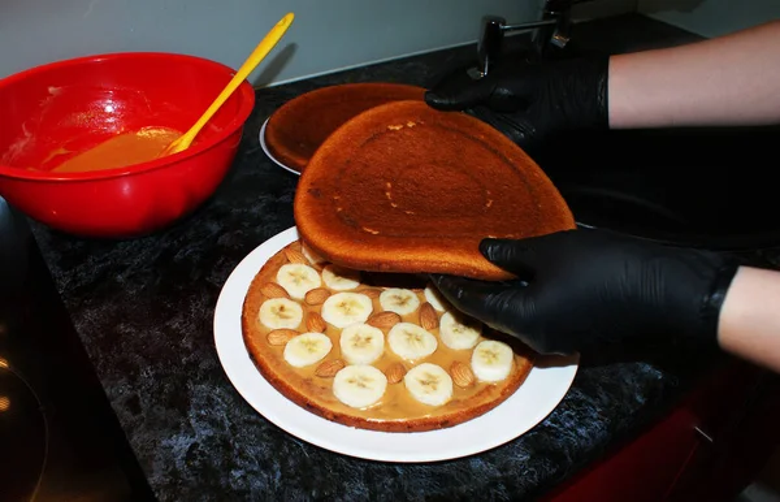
How far is the yellow silicone spatula @ [233, 83] to the banana slice @ [359, 385]?
[A] 20.2 inches [B] 57.6 inches [C] 12.0 inches [D] 34.1 inches
C
How far is it from the brown cake crust @ [382, 412] over to the black latex glove @ [594, 289]?
[A] 39.5 inches [B] 12.3 inches [C] 22.0 inches [D] 6.8 inches
D
How far does point [753, 396] lie from the point of view of this shot?
[A] 57.7 inches [B] 175.4 inches [C] 33.1 inches [D] 100.6 inches
C
Judging from the image, how far is the white ceramic plate @ [373, 441] from point [359, 158]?
[A] 4.7 inches [B] 1.2 inches [C] 9.4 inches [D] 2.3 inches
C
Point [736, 105] closer than 60 inches to the lens?
[A] No [B] Yes
B
For this image, determine the depth of the brown cake crust @ [382, 412].
[A] 24.0 inches [B] 51.3 inches [C] 11.2 inches
A
Quick one: depth of the yellow silicone spatula?
[A] 29.9 inches [B] 64.9 inches
A
